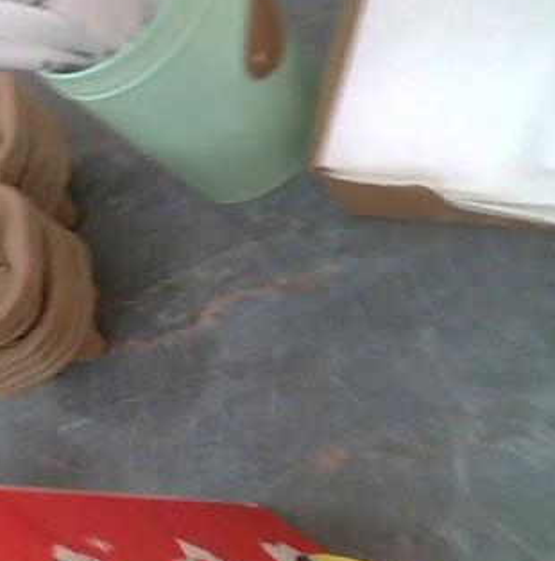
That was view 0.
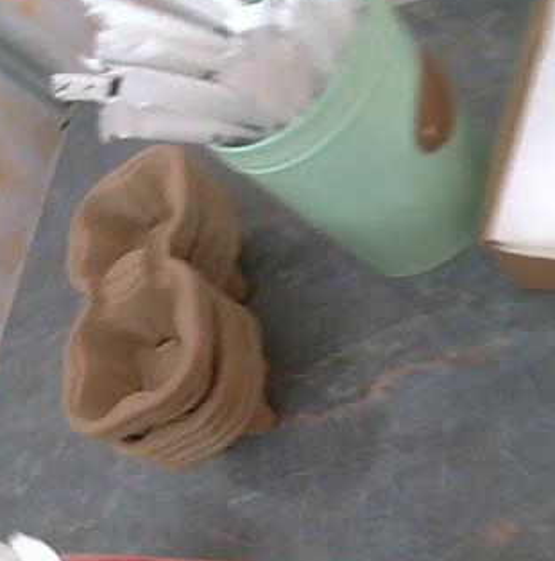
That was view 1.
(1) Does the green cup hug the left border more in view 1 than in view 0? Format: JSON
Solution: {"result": "no"}
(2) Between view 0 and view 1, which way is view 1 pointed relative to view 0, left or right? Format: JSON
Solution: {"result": "left"}
